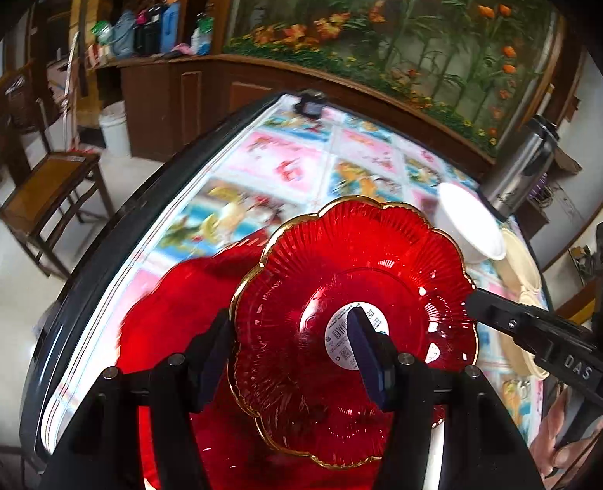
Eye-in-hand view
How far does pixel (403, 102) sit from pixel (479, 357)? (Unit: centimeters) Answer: Close to 126.0 cm.
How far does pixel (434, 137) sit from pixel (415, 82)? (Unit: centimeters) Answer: Close to 32.1 cm.
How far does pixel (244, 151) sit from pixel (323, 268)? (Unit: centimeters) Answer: Close to 25.6 cm.
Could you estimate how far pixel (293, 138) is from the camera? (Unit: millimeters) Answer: 385 mm.
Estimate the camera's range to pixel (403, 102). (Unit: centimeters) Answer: It's roughly 103.0 cm from the lens.
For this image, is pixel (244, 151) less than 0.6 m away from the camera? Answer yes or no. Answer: Yes
